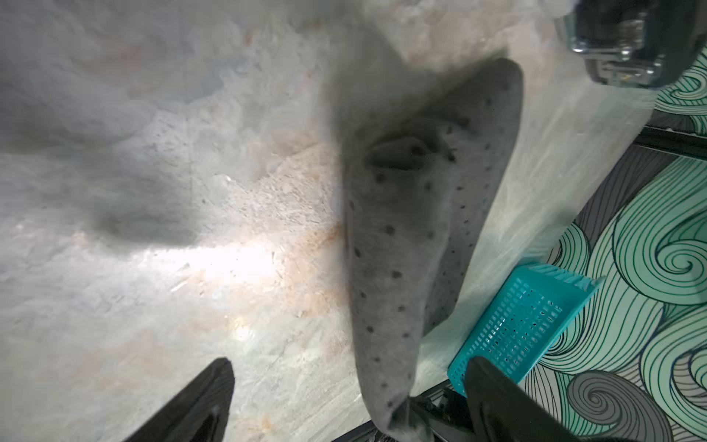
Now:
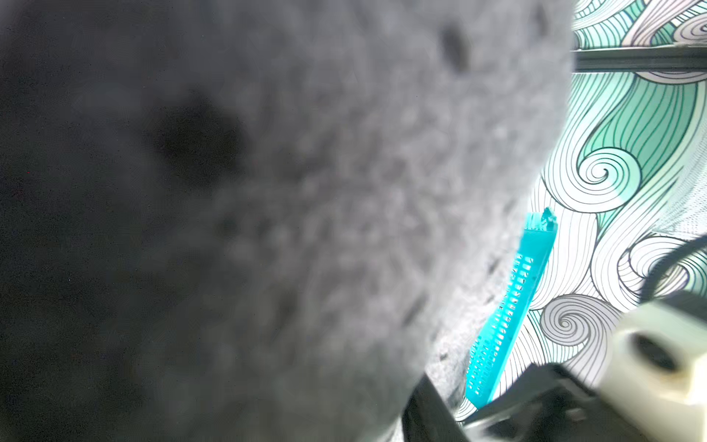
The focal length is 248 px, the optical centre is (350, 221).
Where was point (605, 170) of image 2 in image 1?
[689, 263]
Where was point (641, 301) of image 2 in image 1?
[691, 410]
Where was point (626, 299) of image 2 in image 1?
[674, 401]
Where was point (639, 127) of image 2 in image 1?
out of view
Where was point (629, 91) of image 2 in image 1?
out of view
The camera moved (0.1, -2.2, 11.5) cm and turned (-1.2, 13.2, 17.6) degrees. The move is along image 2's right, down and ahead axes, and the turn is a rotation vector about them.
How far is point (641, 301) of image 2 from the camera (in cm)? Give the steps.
In image 1: (691, 410)
Lens distortion: small, but non-square pixels can throw off triangulation
Estimated depth ≈ 50.3 cm
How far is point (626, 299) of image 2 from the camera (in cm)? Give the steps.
In image 1: (674, 401)
Lens distortion: small, but non-square pixels can throw off triangulation
Estimated depth ≈ 51.5 cm
